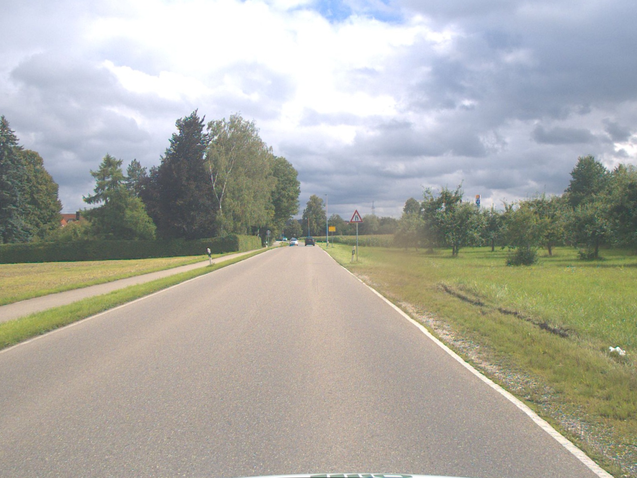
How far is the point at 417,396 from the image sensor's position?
6.36m

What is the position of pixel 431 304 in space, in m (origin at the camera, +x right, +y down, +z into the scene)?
(2.66, 1.47, 15.06)

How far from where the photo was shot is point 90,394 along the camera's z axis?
6355 mm

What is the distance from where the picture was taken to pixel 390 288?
778 inches

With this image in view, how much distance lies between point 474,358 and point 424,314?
490 cm

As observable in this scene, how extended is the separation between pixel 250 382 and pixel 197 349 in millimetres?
2032

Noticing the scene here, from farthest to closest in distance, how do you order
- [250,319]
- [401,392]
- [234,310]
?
[234,310] > [250,319] > [401,392]

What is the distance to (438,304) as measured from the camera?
49.7 ft

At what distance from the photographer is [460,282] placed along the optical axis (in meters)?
19.8

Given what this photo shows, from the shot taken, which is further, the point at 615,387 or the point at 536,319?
the point at 536,319

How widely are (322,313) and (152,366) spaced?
217 inches

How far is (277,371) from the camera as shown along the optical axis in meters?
7.31

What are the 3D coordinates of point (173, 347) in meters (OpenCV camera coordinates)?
(-2.00, 1.43, 8.89)

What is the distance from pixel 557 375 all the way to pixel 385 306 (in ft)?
23.5

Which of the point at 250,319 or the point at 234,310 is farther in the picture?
the point at 234,310

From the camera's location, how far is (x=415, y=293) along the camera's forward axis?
1756 cm

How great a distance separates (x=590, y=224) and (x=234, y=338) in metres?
48.3

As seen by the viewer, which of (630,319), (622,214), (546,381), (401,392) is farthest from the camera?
(622,214)

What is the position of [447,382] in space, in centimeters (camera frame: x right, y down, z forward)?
(138, 147, 689)

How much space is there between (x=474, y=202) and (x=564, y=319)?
161 feet

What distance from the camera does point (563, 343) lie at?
30.0 feet

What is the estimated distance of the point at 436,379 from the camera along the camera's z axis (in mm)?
7067

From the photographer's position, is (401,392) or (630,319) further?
(630,319)
